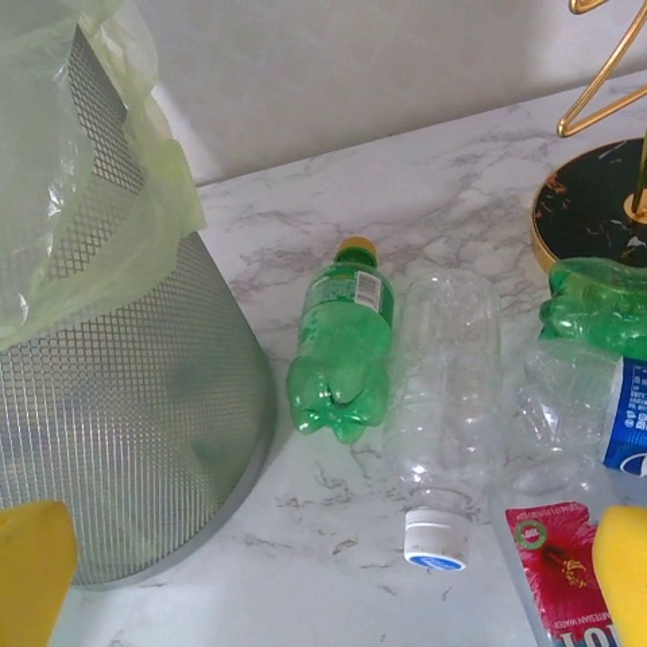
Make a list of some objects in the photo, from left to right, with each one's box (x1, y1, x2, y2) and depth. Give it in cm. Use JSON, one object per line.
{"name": "green plastic bottle", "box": [287, 237, 394, 443], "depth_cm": 29.7}
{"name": "clear plastic bottle", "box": [383, 270, 504, 570], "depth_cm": 28.3}
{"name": "clear plastic bottle", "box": [489, 452, 619, 647], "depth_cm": 23.2}

